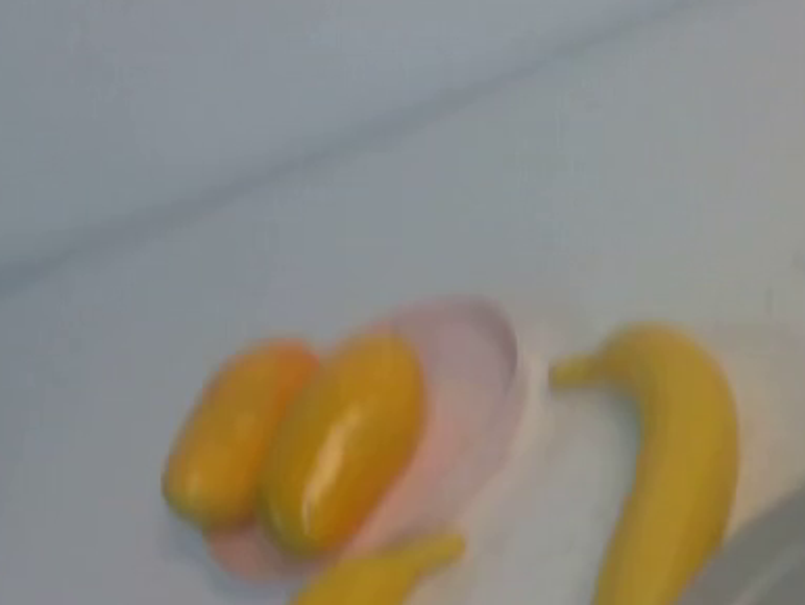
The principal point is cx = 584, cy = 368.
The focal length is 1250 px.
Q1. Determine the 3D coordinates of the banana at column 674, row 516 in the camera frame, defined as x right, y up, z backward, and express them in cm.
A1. [3.1, -5.0, -42.8]

